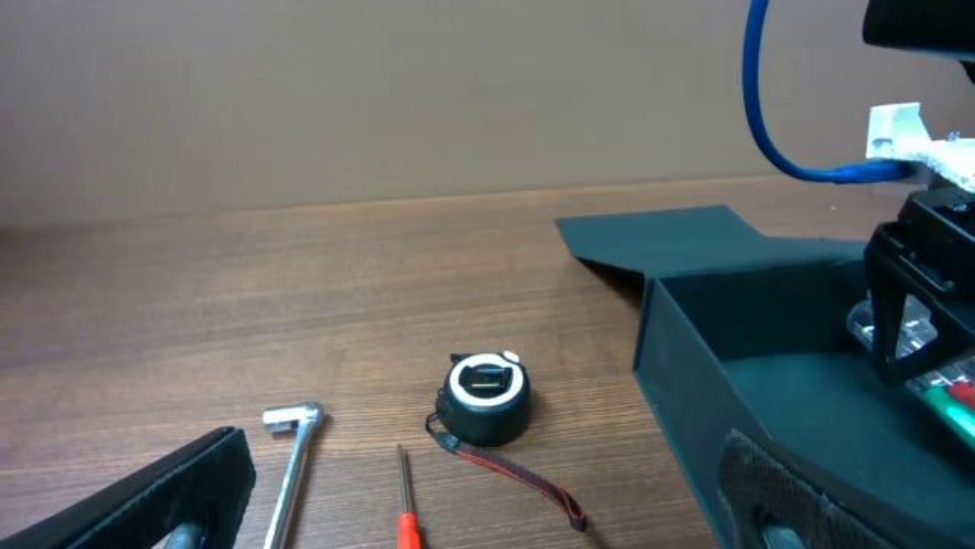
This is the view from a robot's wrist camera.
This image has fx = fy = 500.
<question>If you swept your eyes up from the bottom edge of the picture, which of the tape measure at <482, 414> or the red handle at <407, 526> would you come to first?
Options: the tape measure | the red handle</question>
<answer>the red handle</answer>
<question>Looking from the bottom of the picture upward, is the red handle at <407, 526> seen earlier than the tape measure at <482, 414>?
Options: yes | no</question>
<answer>yes</answer>
